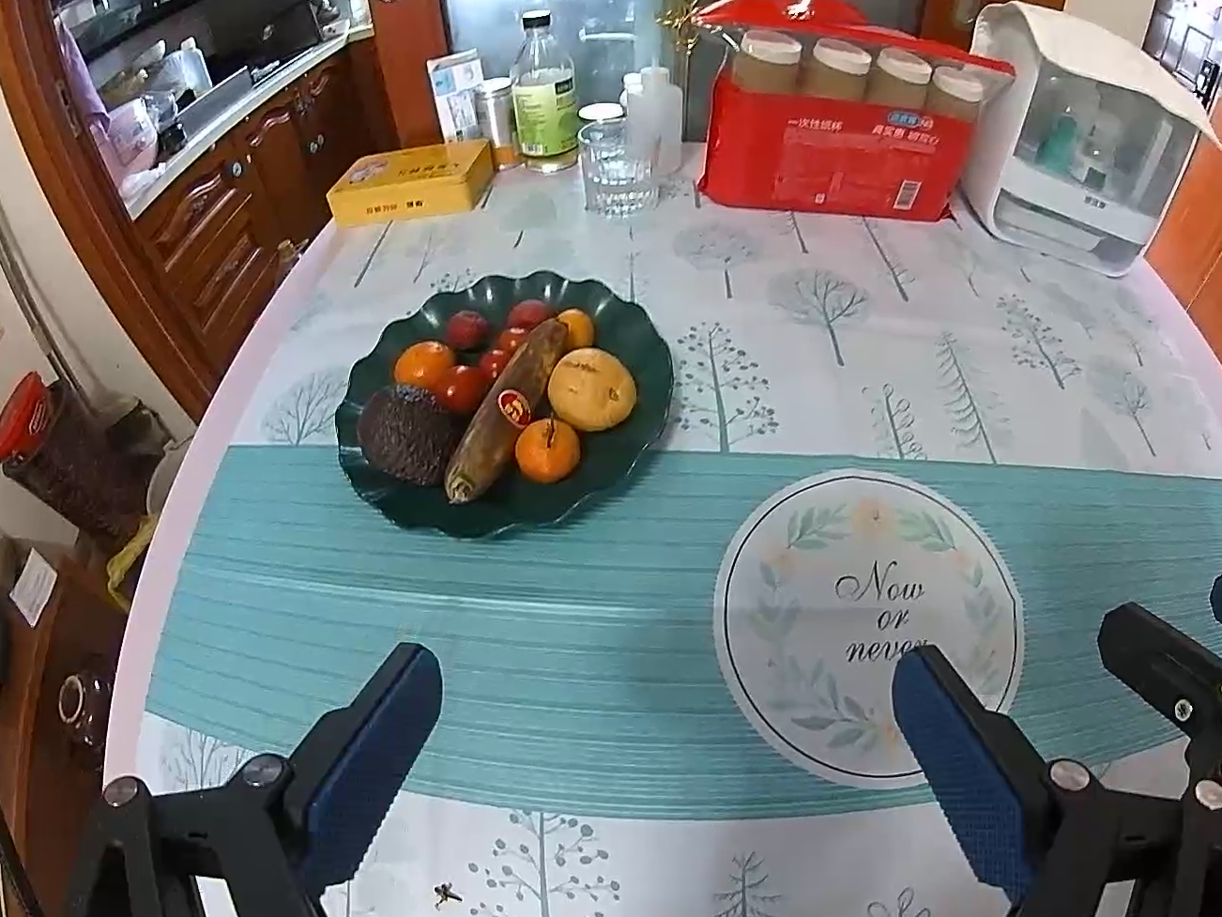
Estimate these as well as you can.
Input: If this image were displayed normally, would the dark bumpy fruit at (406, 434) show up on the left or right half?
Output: left
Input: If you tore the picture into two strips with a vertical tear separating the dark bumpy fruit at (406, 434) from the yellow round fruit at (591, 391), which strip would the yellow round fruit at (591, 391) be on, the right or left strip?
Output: right
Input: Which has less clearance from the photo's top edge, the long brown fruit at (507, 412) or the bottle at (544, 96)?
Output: the bottle
